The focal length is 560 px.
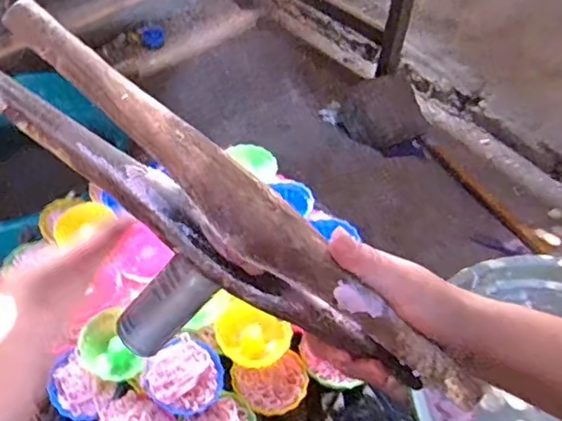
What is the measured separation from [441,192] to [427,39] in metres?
0.352

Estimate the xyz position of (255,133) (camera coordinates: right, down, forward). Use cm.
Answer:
(-6.8, -18.1, 132.2)

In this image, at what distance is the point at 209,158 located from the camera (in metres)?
0.287

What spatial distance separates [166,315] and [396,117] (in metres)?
1.009

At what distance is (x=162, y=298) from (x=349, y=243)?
0.112 m

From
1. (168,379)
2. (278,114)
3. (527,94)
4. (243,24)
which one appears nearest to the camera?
(168,379)

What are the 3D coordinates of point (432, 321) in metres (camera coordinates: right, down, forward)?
(0.082, 0.062, 0.336)

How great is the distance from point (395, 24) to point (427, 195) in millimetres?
400

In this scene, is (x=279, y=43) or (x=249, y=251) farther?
(x=279, y=43)

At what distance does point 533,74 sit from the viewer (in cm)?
114.1

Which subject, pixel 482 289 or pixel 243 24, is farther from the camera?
pixel 243 24

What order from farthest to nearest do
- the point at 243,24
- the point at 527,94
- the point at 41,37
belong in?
the point at 243,24
the point at 527,94
the point at 41,37

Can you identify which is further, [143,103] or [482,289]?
[482,289]

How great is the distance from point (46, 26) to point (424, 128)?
106.9 centimetres

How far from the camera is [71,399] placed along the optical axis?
0.439m

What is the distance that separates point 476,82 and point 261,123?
46.0cm

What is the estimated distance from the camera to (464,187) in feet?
3.781

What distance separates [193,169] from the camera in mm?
281

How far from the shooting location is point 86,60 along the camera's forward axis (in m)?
0.274

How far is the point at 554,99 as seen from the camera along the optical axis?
1135mm

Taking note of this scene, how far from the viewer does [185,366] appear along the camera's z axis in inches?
16.91

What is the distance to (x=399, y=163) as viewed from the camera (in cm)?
119.5

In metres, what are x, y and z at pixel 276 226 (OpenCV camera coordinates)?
(-0.004, 0.008, 0.291)
